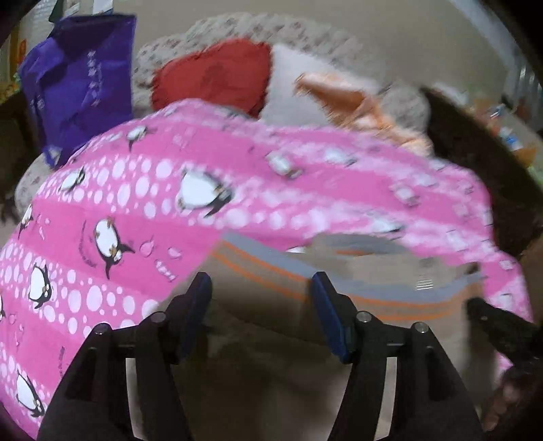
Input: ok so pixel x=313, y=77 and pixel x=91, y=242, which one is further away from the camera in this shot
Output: pixel x=313, y=77
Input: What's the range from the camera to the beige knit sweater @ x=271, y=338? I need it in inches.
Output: 4.5
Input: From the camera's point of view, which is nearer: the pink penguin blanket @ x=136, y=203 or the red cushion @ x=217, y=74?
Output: pink penguin blanket
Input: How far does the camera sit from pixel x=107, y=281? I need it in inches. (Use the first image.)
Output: 5.8
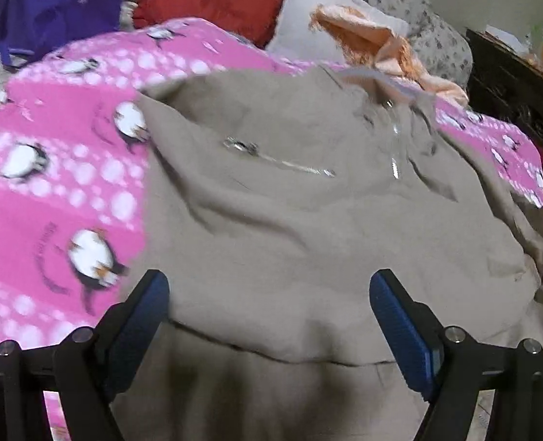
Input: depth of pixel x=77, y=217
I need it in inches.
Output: 7.2
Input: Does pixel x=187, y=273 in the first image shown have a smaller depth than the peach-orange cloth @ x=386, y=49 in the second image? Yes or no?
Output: Yes.
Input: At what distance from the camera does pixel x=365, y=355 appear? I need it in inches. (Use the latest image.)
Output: 6.8
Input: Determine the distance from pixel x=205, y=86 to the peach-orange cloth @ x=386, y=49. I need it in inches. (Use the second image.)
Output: 23.0
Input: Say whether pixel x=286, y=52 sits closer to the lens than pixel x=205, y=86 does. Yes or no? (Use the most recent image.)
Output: No.
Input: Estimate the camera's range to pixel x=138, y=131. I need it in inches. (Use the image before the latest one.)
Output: 8.3
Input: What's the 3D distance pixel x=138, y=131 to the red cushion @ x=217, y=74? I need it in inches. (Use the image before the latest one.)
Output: 17.9
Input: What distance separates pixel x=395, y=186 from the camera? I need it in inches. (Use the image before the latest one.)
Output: 10.3
